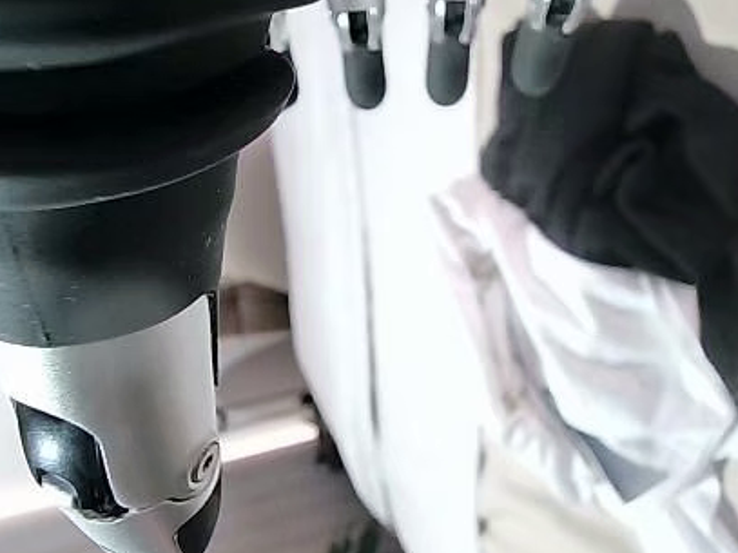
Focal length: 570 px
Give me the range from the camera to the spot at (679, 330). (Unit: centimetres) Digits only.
35.8
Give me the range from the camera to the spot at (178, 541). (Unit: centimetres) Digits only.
8.7
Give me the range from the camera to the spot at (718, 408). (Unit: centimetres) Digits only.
37.3
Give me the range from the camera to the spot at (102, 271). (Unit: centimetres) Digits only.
6.0
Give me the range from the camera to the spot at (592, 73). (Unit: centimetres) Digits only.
36.0
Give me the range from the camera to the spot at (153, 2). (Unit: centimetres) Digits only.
4.6
